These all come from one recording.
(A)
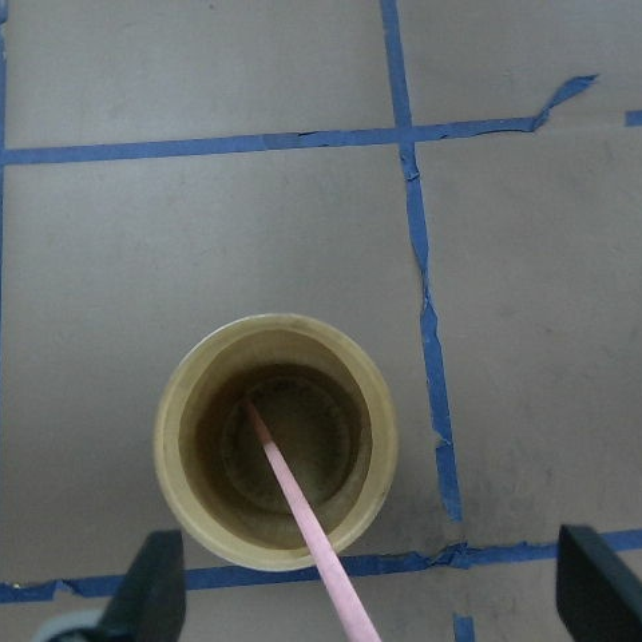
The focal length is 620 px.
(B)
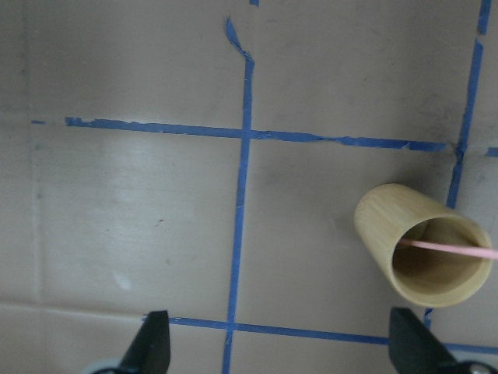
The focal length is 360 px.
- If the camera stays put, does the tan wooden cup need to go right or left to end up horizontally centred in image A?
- Right
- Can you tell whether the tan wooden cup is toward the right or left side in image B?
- Right
